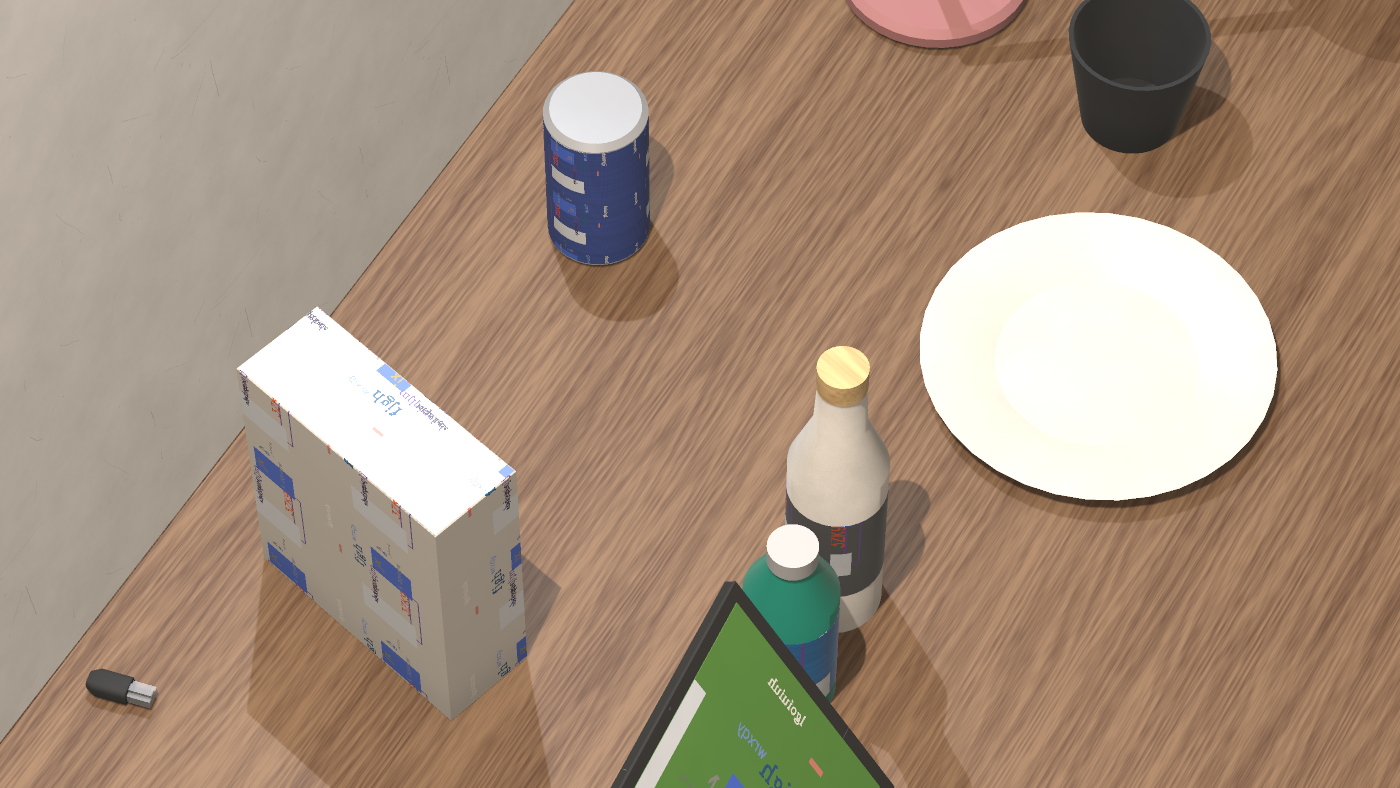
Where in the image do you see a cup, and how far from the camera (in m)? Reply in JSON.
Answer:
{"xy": [1136, 68], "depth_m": 2.812}

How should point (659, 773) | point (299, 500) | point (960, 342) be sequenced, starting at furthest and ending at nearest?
1. point (960, 342)
2. point (299, 500)
3. point (659, 773)

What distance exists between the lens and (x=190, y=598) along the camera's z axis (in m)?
2.582

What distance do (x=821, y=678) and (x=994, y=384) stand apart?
26.7 centimetres

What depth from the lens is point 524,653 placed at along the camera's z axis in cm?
255.1

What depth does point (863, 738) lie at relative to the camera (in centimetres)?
252.5

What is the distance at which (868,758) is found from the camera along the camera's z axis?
247.6 cm

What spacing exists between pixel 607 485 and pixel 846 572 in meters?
0.191

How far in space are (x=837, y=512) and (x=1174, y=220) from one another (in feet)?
1.348

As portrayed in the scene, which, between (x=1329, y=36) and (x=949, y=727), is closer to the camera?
(x=949, y=727)

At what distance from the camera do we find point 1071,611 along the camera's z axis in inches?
101.48

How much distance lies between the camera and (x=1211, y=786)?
2.506 m

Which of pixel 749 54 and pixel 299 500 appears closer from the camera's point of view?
pixel 299 500

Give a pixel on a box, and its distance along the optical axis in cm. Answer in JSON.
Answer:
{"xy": [385, 511], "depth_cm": 240.4}

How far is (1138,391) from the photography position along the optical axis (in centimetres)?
266.9

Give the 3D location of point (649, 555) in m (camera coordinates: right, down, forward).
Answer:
(-0.031, 0.099, 2.601)

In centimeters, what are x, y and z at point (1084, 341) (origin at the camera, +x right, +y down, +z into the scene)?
(24.3, -3.3, 269.1)

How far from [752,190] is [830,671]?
0.396 metres

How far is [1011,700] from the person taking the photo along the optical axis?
2.540m
